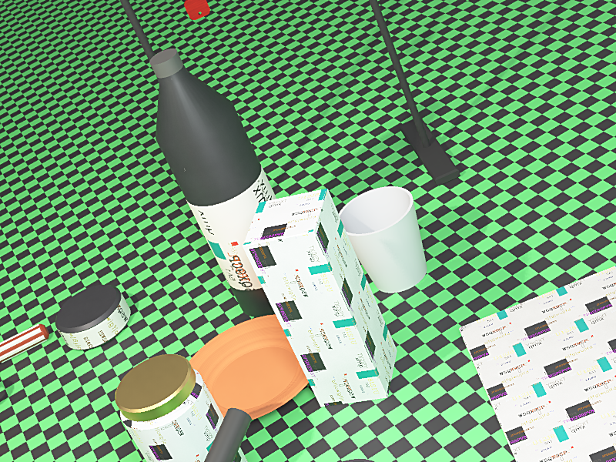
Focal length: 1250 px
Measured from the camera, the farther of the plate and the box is the plate.
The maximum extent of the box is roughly 0.21 metres.
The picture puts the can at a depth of 1.45 metres.
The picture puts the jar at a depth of 1.09 metres.
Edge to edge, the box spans 0.09 metres.
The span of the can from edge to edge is 0.08 metres.
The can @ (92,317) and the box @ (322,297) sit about 0.41 metres from each other.
